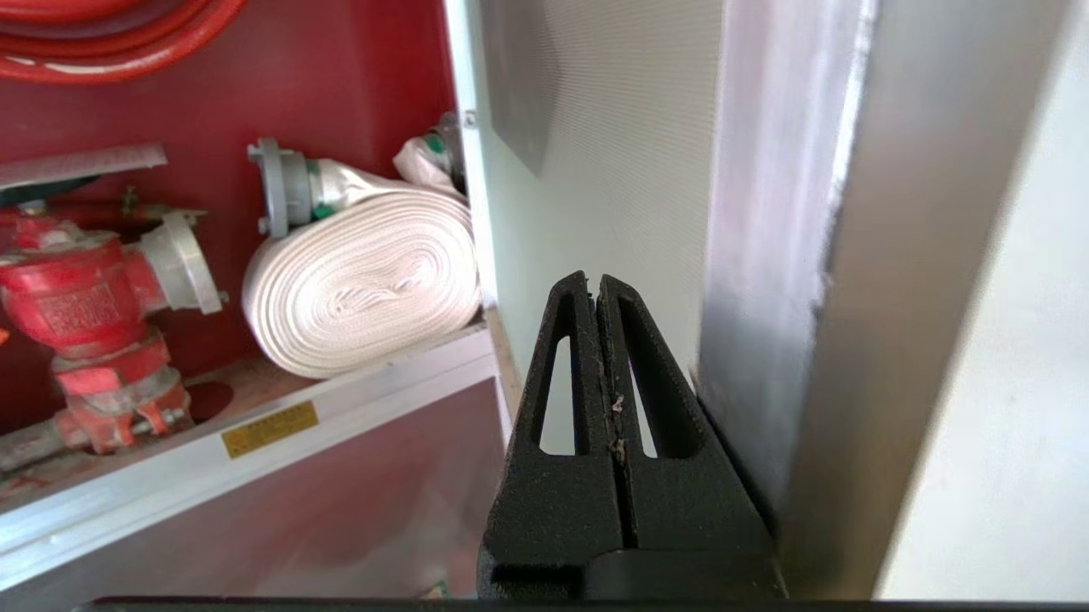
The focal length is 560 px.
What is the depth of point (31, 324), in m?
0.487
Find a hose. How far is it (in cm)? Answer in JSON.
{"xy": [361, 287], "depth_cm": 65.0}
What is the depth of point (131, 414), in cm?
55.3
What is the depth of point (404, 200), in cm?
64.4
